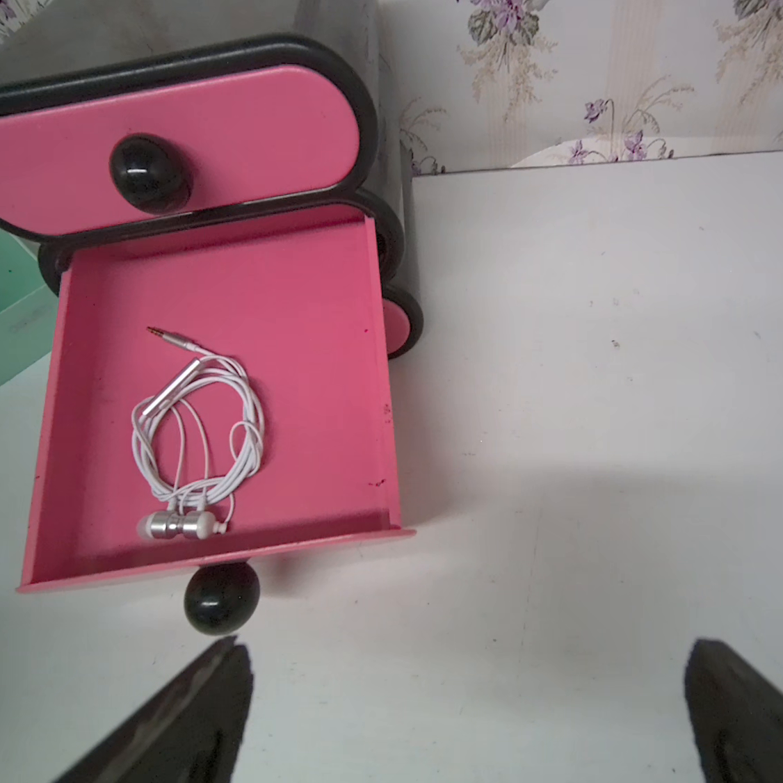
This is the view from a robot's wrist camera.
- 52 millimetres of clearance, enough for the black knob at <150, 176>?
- yep
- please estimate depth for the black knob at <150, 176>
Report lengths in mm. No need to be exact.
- approximately 199 millimetres
